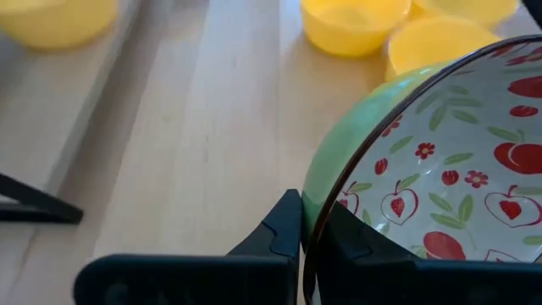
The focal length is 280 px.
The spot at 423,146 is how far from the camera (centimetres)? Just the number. 13.0
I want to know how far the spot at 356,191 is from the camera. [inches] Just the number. 5.0
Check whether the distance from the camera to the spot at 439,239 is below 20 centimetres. yes
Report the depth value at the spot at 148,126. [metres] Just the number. 0.254
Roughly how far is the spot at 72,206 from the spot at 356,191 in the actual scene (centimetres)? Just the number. 20.7
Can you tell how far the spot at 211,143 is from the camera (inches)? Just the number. 9.6
